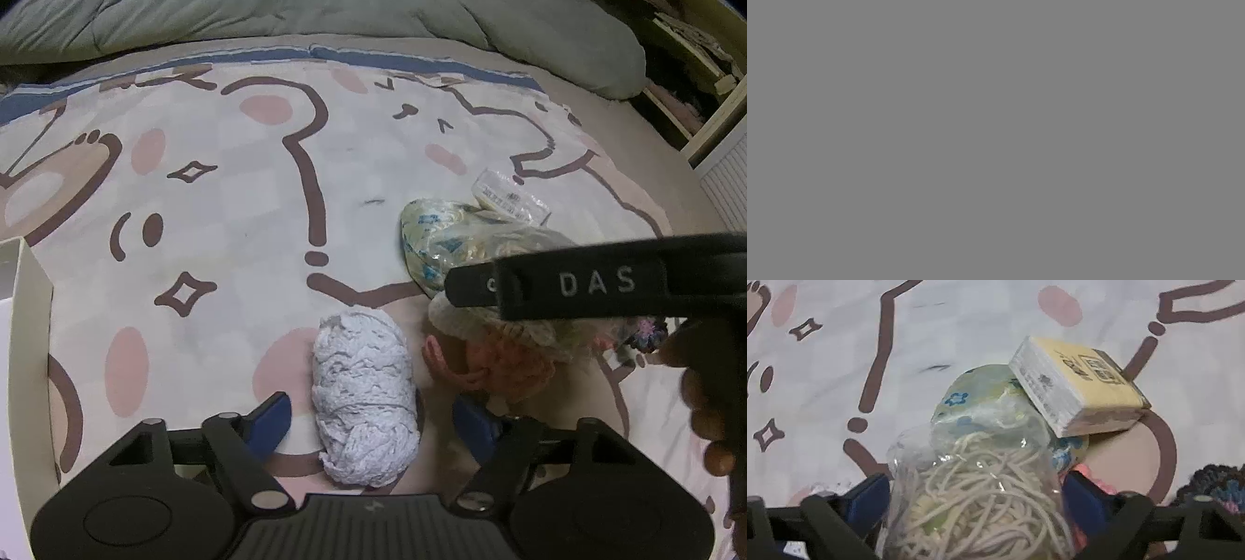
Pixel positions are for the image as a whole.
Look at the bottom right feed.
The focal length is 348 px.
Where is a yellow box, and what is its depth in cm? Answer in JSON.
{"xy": [1078, 390], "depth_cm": 15.9}
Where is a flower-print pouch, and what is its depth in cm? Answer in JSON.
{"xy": [981, 399], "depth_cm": 20.2}
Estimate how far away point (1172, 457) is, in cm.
18.9
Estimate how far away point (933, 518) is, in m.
0.11
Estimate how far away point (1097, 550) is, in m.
0.06
